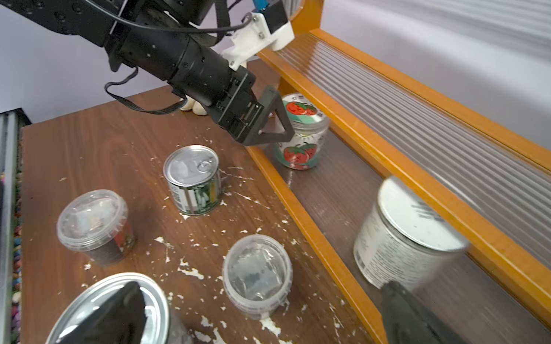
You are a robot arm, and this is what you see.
Operator: Measure the straight-line distance from the strawberry-lid jar at (302, 141) to point (144, 286). I need it in cm. Just the number.
Robot: 26.4
Operator: Please report the distance between the lens and the white-lid jar at (402, 233). I need it in cm. Just the number.
Robot: 23.0
Operator: What's the as-the-crow-flies distance from the white-lid jar at (402, 233) to point (229, 232) (cm)? Just the number.
Robot: 21.3
